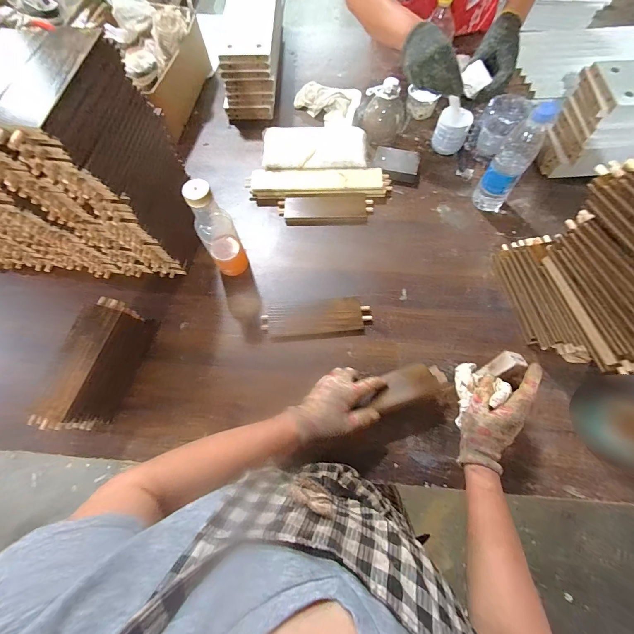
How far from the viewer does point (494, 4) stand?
83.4 centimetres

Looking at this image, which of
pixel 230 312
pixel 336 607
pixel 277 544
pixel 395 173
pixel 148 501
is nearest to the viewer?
pixel 336 607

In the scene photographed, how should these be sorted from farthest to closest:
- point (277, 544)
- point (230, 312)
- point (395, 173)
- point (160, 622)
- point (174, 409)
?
point (395, 173), point (230, 312), point (174, 409), point (277, 544), point (160, 622)

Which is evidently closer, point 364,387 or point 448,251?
point 364,387

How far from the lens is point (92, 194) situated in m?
0.423

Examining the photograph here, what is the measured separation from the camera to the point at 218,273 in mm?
621

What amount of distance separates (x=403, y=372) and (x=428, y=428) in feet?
0.360

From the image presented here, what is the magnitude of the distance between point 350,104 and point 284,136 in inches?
7.40

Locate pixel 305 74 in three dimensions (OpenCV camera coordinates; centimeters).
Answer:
(-3.1, -65.6, 82.9)

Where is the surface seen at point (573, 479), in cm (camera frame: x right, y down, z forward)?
(40.1, 25.5, 48.0)

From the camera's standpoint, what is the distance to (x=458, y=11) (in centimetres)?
77.9

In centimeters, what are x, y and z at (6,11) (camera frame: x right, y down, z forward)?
(-76.0, -74.8, 75.1)

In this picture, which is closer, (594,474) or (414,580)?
(414,580)

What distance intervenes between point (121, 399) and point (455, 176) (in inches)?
32.28

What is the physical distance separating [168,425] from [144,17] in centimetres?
93.7

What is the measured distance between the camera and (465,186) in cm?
68.9

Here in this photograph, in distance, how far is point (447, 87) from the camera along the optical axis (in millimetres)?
590

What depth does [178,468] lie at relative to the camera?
362 millimetres

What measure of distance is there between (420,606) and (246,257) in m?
0.574

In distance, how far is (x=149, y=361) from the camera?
554mm

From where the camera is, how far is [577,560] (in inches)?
42.75

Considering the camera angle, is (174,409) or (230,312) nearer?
(174,409)

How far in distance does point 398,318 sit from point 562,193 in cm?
47.4
